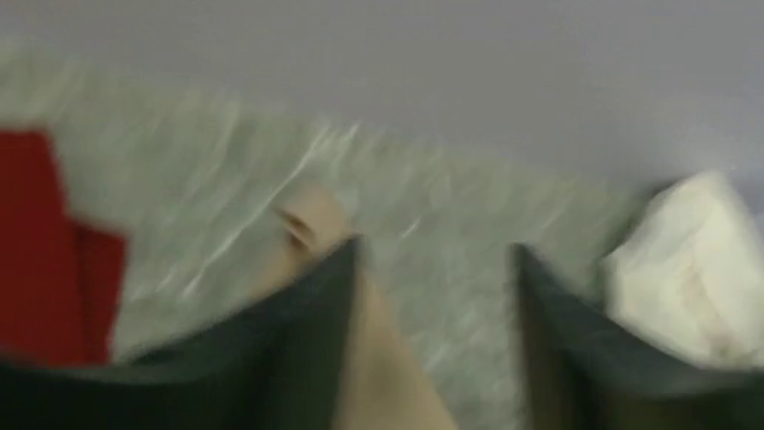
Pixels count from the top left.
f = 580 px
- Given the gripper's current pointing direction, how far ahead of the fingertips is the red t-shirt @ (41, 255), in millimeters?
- Roughly 74 mm.
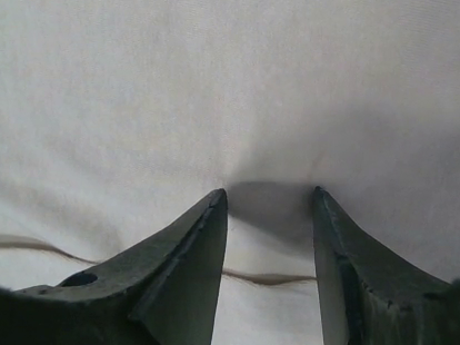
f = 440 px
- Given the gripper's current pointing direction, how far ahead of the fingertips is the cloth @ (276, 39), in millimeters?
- Roughly 31 mm.
